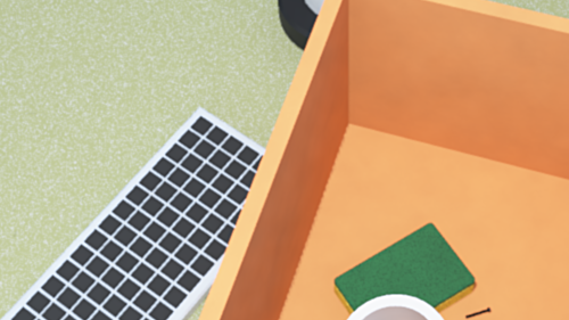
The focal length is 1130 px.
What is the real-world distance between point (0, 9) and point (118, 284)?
361 mm

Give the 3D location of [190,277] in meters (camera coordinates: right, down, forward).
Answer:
(-0.084, 0.105, 1.017)

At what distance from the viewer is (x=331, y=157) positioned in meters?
1.06

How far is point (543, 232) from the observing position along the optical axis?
103.8 cm

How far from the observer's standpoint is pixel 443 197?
41.76 inches

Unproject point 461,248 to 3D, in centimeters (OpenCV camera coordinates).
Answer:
(16.2, 8.1, 103.3)

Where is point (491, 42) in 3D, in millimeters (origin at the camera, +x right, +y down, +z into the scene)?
(170, -96, 926)

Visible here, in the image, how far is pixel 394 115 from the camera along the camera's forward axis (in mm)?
1068

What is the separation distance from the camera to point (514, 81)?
96.0 centimetres

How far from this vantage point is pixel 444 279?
3.251ft

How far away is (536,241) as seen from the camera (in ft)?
3.39

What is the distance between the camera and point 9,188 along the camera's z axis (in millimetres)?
1091

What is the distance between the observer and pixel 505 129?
1.03 meters

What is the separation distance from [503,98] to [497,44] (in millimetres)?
75
